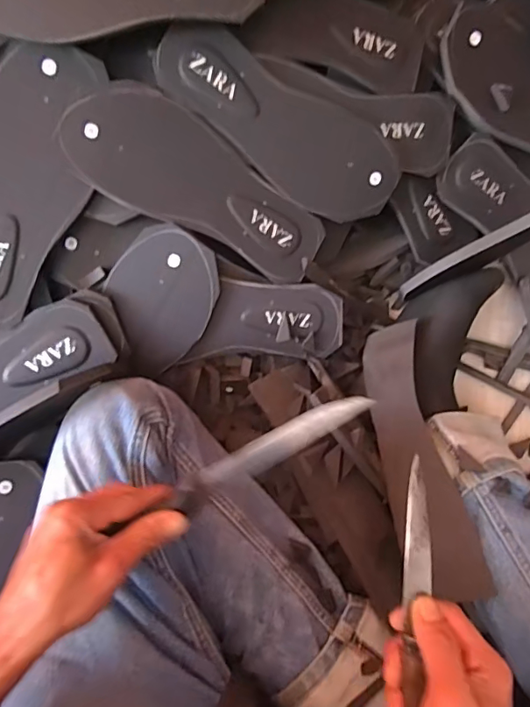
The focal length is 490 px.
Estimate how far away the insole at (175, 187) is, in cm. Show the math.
Edges: (68, 106), (317, 252)
True size: about 27.2 cm
Size in the image = sqrt((317 - 68)^2 + (252 - 106)^2) = 289 px
Distance from the camera = focal length * true size / size in the image = 490 * 27.2 / 289 = 46.1 cm
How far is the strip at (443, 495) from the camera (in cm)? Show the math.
Edges: (375, 332), (457, 602)
True size: about 26.8 cm
Size in the image = sqrt((457 - 375)^2 + (602 - 332)^2) = 282 px
Distance from the camera = focal length * true size / size in the image = 490 * 26.8 / 282 = 46.6 cm
